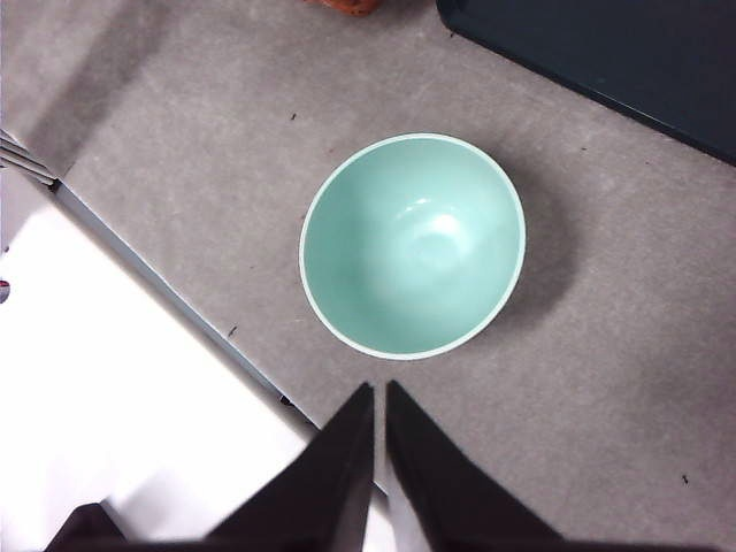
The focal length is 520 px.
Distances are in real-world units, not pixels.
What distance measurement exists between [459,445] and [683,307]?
13.8 centimetres

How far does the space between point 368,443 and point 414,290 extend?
219 millimetres

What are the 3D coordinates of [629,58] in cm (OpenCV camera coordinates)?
(14.5, -12.5, 30.0)

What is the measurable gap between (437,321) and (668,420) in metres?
0.125

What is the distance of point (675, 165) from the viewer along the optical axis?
28.3cm

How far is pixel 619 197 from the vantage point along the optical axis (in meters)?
0.289

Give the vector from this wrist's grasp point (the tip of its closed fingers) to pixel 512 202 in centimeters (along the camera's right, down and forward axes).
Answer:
(7.0, -6.7, 15.1)

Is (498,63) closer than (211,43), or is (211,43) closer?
(498,63)

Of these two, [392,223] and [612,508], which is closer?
[612,508]

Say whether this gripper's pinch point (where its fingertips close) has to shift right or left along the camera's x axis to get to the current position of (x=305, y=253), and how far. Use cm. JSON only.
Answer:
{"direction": "left", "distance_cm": 4.2}

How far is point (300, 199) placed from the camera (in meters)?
0.359

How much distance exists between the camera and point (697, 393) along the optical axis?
257mm

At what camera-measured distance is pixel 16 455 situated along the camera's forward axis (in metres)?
0.393

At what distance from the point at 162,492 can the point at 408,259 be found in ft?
0.735

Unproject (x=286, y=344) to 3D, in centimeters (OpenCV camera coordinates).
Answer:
(-5.9, 4.6, 33.9)

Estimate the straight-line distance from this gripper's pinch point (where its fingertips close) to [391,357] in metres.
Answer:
0.139

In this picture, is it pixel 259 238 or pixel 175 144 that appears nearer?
pixel 259 238

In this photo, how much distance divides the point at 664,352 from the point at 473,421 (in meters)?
0.105

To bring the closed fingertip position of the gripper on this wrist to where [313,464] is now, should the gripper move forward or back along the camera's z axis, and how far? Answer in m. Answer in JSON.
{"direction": "back", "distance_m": 0.039}

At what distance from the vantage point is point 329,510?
0.072 m

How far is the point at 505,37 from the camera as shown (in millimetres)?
329

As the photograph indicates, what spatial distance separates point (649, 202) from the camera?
284 millimetres

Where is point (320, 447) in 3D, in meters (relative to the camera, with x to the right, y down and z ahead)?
(-0.010, 0.030, 0.090)

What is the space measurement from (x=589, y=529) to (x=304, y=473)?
0.766 feet

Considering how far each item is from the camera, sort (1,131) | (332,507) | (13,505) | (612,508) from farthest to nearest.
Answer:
(1,131)
(13,505)
(612,508)
(332,507)

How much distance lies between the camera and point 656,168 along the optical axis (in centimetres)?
28.6

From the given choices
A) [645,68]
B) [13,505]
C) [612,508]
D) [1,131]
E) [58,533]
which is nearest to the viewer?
[612,508]
